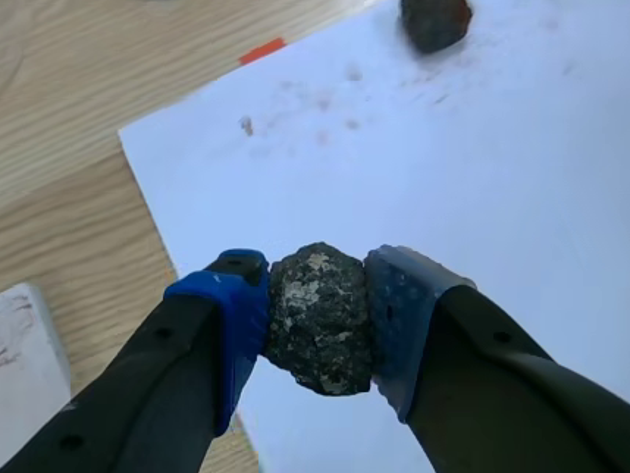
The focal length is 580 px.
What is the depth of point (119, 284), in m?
0.226
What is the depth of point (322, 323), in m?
0.124
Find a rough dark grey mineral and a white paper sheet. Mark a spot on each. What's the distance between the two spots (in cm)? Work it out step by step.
Rough dark grey mineral: at (319, 325), depth ≈ 12.4 cm
White paper sheet: at (547, 156), depth ≈ 21.9 cm
Offset in the image plane ≈ 11.1 cm
Depth offset = 21.9 − 12.4 = 9.5 cm
Total distance = √(offset in the image plane² + depth offset²) = √(11.1² + 9.5²) = 14.6 cm
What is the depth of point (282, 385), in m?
0.212
